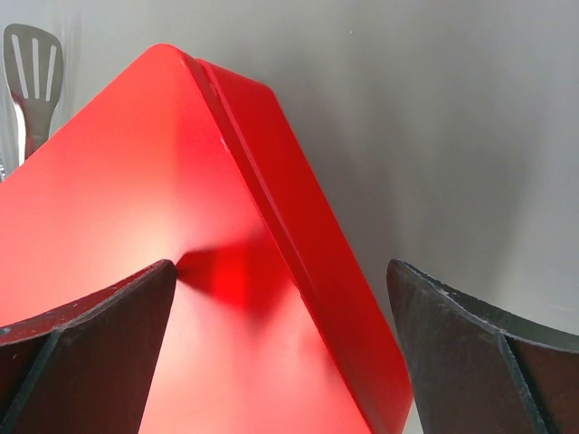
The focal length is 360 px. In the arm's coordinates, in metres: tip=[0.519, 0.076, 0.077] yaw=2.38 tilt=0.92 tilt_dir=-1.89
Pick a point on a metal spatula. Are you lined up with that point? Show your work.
Metal spatula: at (33, 51)
Going straight down, the gripper lands at: (280, 268)
Offset right in the picture ≈ -0.247 m
Offset up in the picture ≈ 0.143 m
Picture right, in the arm's axes = (cos(yaw), sin(yaw)) = (cos(2.38), sin(2.38)) = (-0.724, 0.690)
Picture up, in the arm's axes = (-sin(yaw), cos(yaw)) = (-0.690, -0.724)
Move = offset right · picture right + offset up · picture up = -0.247 · (-0.724, 0.690) + 0.143 · (-0.690, -0.724) = (0.080, -0.274) m
Target = tip + move = (0.519, 0.076) + (0.080, -0.274) = (0.599, -0.198) m
Length of the move = √(0.080² + (-0.274)²) = 0.285 m
Lined up (within 0.02 m)? 0.285 ≥ 0.02, so no
